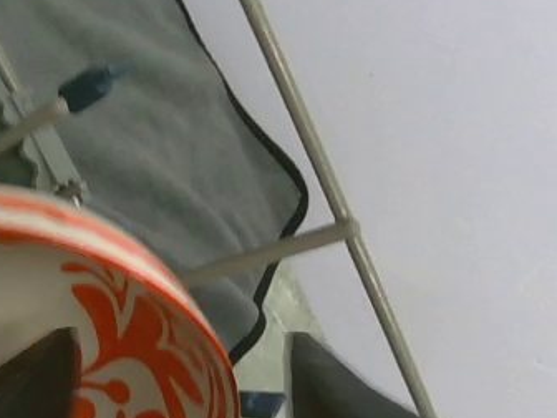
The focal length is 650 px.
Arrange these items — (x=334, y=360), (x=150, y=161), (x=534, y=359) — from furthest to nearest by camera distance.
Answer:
(x=534, y=359), (x=150, y=161), (x=334, y=360)

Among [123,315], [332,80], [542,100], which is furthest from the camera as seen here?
[332,80]

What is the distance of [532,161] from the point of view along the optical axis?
0.456 metres

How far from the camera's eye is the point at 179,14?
0.462 m

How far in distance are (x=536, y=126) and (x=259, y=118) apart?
7.43 inches

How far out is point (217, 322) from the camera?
1.230ft

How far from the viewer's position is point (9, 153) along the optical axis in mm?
190

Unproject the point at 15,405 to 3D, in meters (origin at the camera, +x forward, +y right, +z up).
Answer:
(0.101, -0.043, -0.032)

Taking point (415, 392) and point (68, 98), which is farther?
point (415, 392)

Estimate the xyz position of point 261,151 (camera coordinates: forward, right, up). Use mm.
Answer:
(496, -14, 42)

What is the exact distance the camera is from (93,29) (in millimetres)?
367

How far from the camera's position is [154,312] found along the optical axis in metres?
0.152

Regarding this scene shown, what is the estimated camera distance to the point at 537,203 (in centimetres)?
46.4

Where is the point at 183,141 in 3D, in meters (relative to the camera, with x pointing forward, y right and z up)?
(0.415, -0.061, 0.042)

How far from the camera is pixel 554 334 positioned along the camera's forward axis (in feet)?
1.620

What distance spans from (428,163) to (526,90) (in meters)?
0.076

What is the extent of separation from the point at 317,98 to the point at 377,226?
0.105 metres

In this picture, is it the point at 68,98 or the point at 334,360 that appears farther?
the point at 68,98

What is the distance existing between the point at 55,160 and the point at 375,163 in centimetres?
32.3

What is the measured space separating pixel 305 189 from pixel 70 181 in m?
0.320

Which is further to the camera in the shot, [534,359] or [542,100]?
[534,359]

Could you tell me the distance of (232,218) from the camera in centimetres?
43.7

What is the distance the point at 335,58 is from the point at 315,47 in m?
0.016
